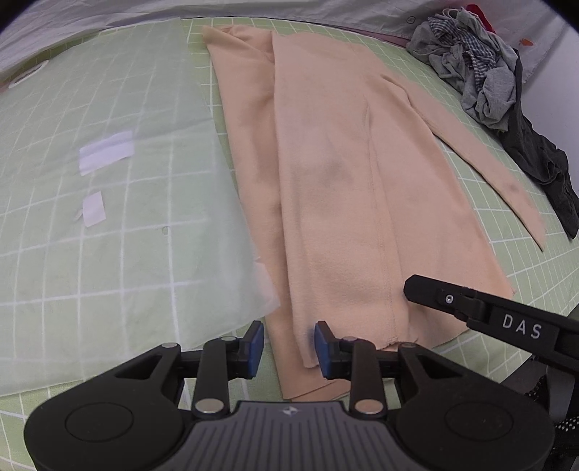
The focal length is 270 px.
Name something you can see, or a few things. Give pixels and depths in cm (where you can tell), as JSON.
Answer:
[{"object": "translucent sheet", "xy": [109, 174], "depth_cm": 18.6}, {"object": "dark garment", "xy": [543, 159]}]

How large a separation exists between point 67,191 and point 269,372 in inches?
8.93

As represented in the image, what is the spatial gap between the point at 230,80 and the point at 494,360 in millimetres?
417

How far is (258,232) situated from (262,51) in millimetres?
272

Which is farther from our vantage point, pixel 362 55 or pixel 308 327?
pixel 362 55

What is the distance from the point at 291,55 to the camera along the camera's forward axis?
25.4cm

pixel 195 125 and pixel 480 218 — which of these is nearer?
pixel 195 125

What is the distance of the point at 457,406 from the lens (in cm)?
5.2

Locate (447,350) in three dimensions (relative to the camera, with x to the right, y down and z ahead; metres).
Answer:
(0.137, 0.075, 0.195)

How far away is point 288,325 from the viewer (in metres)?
0.174

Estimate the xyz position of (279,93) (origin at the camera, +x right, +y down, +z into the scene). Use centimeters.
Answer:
(-0.9, -16.0, 21.7)

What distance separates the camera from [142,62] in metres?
0.249

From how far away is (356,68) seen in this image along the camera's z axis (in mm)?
321

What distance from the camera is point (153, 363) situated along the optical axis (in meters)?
0.082

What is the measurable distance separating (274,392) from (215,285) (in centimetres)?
8.1

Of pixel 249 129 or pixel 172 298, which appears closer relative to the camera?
pixel 172 298

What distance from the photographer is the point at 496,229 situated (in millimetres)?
276

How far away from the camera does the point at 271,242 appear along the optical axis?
186 mm
